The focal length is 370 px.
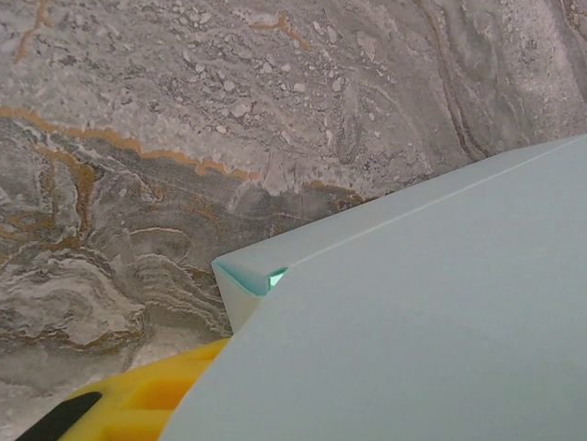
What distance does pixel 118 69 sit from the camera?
97mm

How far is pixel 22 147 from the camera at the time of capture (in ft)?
0.288

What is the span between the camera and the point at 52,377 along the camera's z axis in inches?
3.67

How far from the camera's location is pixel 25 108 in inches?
3.45

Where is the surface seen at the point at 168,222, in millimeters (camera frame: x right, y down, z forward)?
(-36, 1, 105)

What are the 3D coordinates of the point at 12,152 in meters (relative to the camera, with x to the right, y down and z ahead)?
(-0.067, -0.016, 0.087)

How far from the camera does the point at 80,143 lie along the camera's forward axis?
94 mm

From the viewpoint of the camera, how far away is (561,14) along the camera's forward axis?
19.6 centimetres

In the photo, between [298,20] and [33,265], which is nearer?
[33,265]

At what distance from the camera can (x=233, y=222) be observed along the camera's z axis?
114mm

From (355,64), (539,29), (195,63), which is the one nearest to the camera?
(195,63)

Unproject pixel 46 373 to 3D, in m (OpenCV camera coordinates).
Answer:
(-0.062, 0.039, 0.092)

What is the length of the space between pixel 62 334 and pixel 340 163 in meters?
0.098

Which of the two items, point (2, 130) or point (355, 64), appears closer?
point (2, 130)

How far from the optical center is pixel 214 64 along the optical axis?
10.9cm

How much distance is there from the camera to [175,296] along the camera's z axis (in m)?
0.107

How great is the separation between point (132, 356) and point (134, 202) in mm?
43

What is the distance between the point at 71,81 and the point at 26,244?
0.042 meters

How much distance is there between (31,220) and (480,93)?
7.07 inches

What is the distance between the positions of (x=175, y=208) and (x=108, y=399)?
0.055 meters

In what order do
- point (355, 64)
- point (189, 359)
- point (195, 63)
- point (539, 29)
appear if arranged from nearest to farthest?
point (189, 359), point (195, 63), point (355, 64), point (539, 29)

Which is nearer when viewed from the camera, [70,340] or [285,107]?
[70,340]

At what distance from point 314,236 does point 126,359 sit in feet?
0.209
